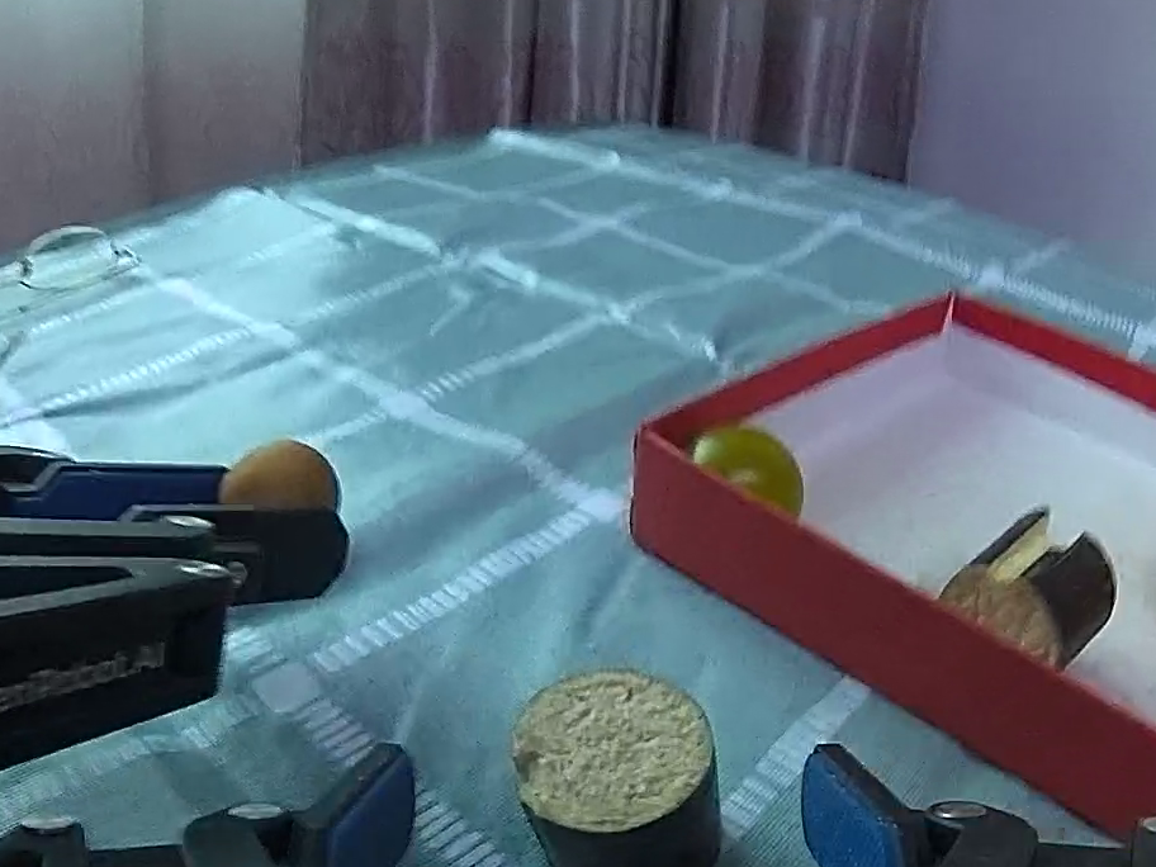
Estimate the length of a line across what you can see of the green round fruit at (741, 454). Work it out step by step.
True span: about 2.8 cm
Endpoints: (705, 434), (803, 488)
Apparent span = sqrt((803 - 705)^2 + (488 - 434)^2) = 112 px
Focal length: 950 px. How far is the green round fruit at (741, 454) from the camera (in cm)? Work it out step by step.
Depth = focal length * true span / apparent span = 950 * 2.8 / 112 = 23.8 cm
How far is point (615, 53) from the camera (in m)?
0.921
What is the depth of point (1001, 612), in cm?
18.9
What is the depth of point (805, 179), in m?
0.632
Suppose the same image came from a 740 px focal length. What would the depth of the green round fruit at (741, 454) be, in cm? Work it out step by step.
Depth = focal length * true span / apparent span = 740 * 2.8 / 112 = 18.5 cm
